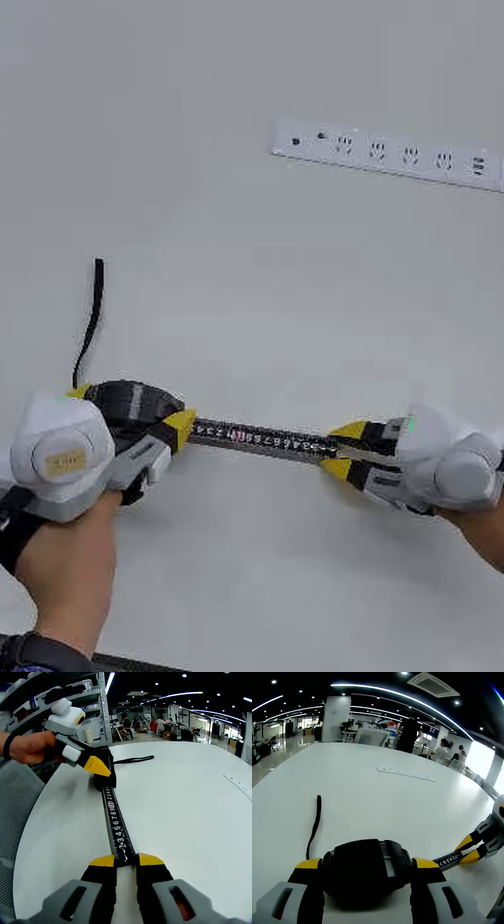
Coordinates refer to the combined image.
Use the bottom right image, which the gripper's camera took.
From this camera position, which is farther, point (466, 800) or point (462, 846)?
point (466, 800)

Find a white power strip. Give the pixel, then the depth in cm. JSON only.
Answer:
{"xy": [406, 774], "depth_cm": 43.5}

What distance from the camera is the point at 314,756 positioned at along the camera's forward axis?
0.466 metres

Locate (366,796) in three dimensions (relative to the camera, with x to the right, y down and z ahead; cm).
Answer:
(-2.9, -0.3, 26.9)

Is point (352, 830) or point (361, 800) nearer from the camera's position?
point (352, 830)

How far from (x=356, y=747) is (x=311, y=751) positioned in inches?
11.56

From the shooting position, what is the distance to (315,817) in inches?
7.43

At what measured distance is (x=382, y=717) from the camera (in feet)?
16.416

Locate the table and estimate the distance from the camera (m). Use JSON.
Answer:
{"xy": [367, 787], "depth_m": 0.301}

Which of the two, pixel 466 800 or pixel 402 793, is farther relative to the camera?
pixel 466 800

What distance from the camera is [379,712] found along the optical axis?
4.743m

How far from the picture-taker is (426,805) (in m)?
0.288

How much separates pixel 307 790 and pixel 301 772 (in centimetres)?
14.0

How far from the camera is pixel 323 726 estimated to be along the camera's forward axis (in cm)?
368.4

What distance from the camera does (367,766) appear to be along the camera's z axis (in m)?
0.428

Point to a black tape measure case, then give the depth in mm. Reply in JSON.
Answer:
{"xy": [366, 869], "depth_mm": 65}

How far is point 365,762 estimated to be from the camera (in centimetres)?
46.1

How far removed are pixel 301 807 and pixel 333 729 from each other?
510.8cm

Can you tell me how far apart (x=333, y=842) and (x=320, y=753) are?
53.2cm

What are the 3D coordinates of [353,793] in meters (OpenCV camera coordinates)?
(-0.061, -0.013, 0.272)
